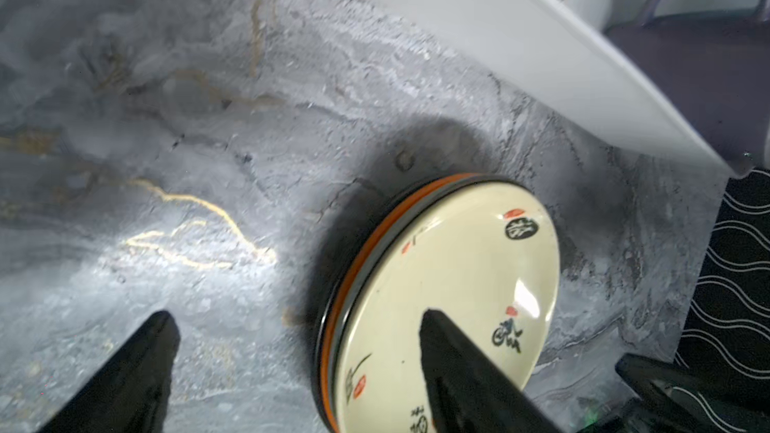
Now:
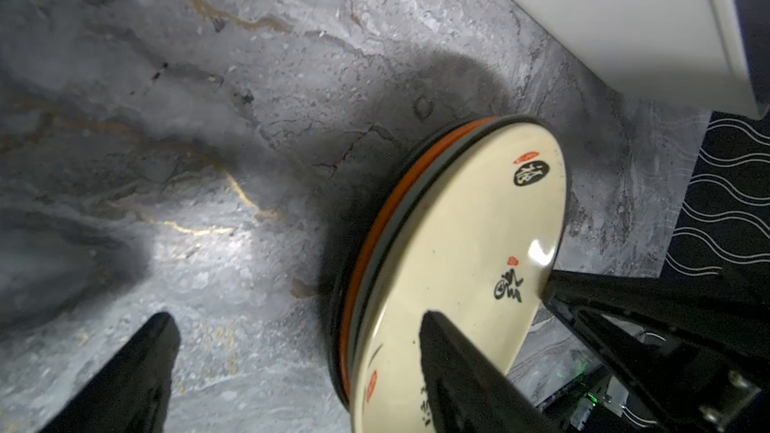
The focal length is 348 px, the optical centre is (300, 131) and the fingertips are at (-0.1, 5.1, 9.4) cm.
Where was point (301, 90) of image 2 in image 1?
[292, 150]
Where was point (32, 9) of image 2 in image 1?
[89, 101]
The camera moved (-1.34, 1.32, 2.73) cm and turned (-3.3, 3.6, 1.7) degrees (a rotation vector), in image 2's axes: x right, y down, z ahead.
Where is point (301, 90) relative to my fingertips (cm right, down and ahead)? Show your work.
Match in image 1: (292, 150)
Lens distortion: small, but non-square pixels can throw off triangulation
Estimated depth ≈ 12.6 cm
Right of the camera = (x - centre x) · depth / focal length = (301 - 300) · 12.6 / 348 = 0.0 cm
Down from the camera = (y - centre y) · depth / focal length = (90 - 131) · 12.6 / 348 = -1.5 cm
From the fingertips = (right, down, depth) - fingertips = (0.0, -1.5, 12.6) - (-0.1, 5.1, 9.4) = (0.1, -6.6, 3.2) cm
Between the fingers? no
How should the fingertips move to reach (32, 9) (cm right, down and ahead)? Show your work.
Match in image 1: (89, 101)
Lens distortion: small
With the camera's turn undone = (89, 101) rotated by (3.3, -3.6, -1.7) degrees = (55, 86)
Shift in y = 86 - 9 = 77 px
Pixels from centre = 86 - 131 = -45 px
Depth = (focal length · move down - pixels from centre · move ahead) / shift = (348 · 1.32 - (-45) · 2.73) / 77 = (459.36 - (-122.85)) / 77 = 582.21 / 77 = 7.6 cm
Right of the camera ≈ -5.8 cm
Down from the camera ≈ -2.5 cm
From the fingertips = (right, down, depth) - fingertips = (-5.8, -2.5, 7.6) - (-0.1, 5.1, 9.4) = (-5.7, -7.6, -1.8) cm
Between the fingers? no
